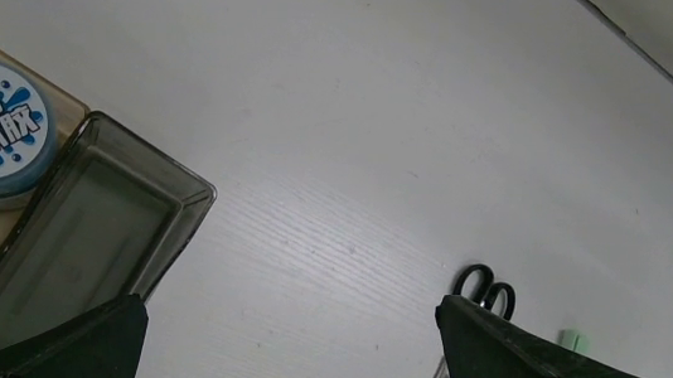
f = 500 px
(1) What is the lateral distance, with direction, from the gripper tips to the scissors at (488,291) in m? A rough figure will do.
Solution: 0.16 metres right
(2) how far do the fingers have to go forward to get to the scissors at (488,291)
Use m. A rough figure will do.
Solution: 0.16 metres
